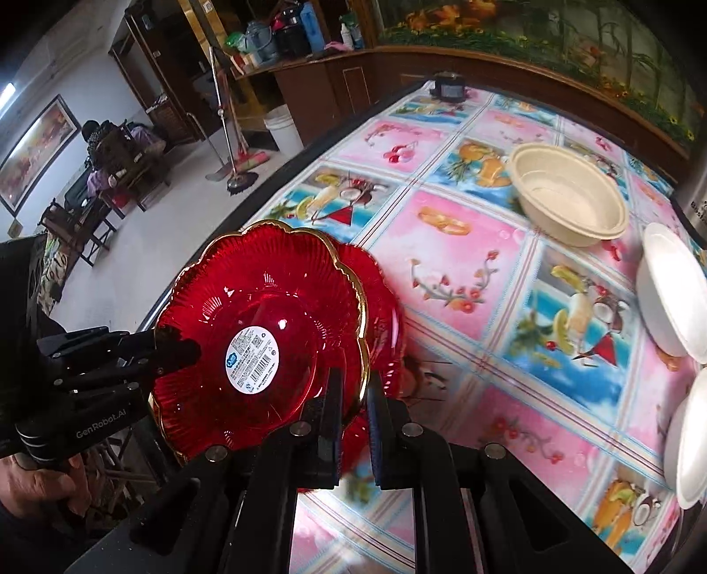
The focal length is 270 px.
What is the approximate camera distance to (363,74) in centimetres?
102.0

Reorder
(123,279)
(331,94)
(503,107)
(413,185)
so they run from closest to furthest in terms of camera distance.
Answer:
1. (413,185)
2. (503,107)
3. (331,94)
4. (123,279)

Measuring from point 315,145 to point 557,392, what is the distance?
0.436 metres

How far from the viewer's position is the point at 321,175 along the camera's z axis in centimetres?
32.4

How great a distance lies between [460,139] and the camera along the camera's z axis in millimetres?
309

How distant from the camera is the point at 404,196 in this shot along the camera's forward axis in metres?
0.273

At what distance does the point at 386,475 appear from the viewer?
6.3cm

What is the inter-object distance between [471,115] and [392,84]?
1061 mm

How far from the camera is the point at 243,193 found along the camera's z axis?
5.583 ft

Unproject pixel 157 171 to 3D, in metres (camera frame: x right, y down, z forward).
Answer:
(-2.181, -1.509, 2.228)

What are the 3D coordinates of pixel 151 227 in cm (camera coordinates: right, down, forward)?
(-181.0, -71.3, 192.9)

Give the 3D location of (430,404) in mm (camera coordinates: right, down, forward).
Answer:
(56, 69, 175)

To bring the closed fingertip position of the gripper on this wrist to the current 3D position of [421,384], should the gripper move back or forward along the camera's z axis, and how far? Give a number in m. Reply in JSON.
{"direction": "forward", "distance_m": 0.054}

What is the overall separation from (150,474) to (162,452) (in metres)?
0.038

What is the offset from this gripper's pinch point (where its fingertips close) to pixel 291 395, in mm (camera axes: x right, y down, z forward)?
(-34, 15, 17)

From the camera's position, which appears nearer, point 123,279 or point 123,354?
point 123,354

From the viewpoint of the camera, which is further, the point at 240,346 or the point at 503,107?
the point at 503,107

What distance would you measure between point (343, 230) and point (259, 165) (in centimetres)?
200.3

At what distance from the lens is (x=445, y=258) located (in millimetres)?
227

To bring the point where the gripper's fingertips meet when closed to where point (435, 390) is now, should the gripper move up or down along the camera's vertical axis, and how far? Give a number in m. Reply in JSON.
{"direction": "down", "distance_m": 0.024}

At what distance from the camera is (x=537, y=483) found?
4.6 centimetres

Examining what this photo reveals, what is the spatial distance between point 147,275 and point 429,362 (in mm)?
2106

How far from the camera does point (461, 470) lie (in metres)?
0.062

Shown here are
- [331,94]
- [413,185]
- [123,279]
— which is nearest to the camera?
[413,185]

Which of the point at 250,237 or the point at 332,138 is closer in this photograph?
the point at 250,237

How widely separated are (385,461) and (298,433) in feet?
0.088

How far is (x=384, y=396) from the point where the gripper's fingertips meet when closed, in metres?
0.038
